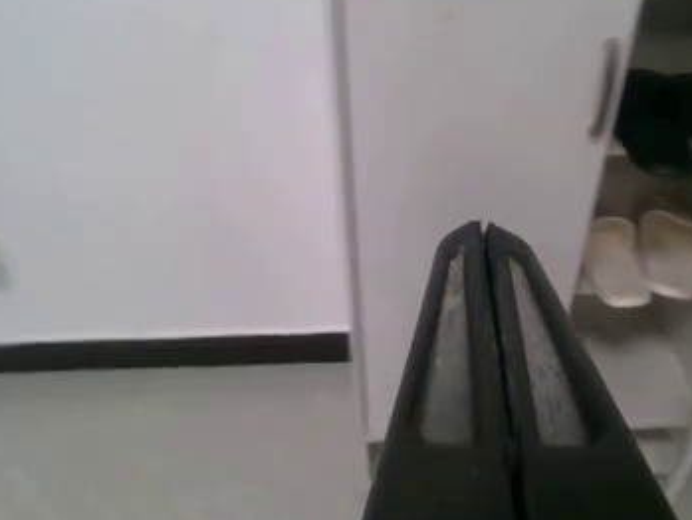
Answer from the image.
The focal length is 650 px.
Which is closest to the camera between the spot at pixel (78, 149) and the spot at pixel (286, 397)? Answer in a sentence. Depth-wise, of the spot at pixel (78, 149) and the spot at pixel (286, 397), the nearer is the spot at pixel (78, 149).
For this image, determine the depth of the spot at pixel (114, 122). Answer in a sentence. The spot at pixel (114, 122) is at a depth of 808 mm.
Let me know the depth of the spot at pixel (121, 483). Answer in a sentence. The photo places the spot at pixel (121, 483) at a depth of 937 mm.
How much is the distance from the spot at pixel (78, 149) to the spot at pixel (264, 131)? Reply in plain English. Straight-line distance, the spot at pixel (78, 149) to the spot at pixel (264, 131): 226 mm.
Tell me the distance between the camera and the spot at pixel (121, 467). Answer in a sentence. In this image, the depth of the spot at pixel (121, 467) is roughly 955 mm.
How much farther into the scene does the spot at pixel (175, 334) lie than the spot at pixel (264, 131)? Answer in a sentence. Subtracting the depth of the spot at pixel (264, 131) from that of the spot at pixel (175, 334) gives 231 mm.
